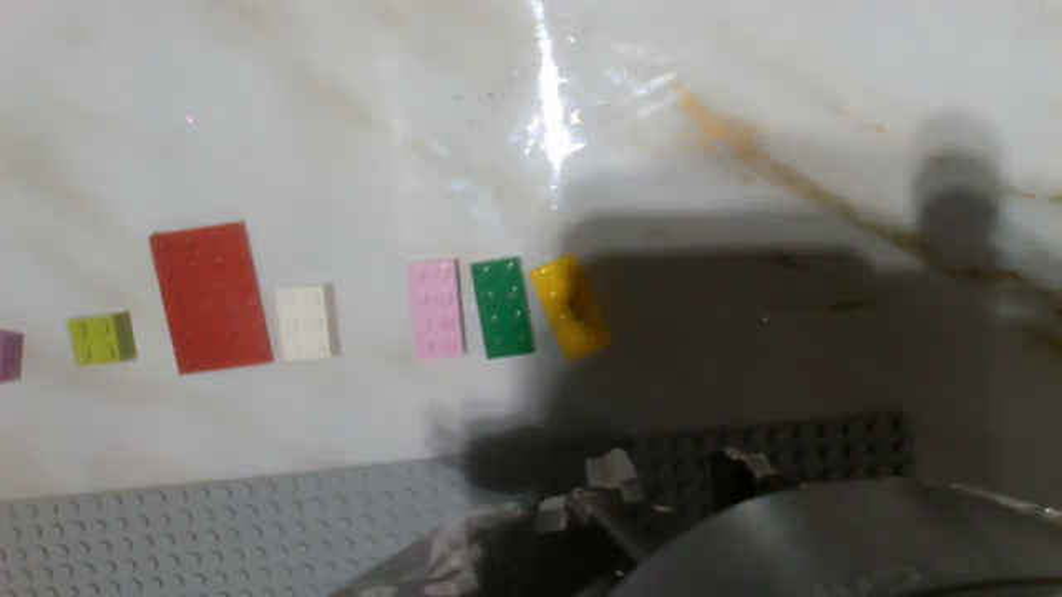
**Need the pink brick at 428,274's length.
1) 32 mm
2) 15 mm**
1)

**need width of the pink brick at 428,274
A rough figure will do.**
16 mm

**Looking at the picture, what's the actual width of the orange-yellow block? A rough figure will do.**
15 mm

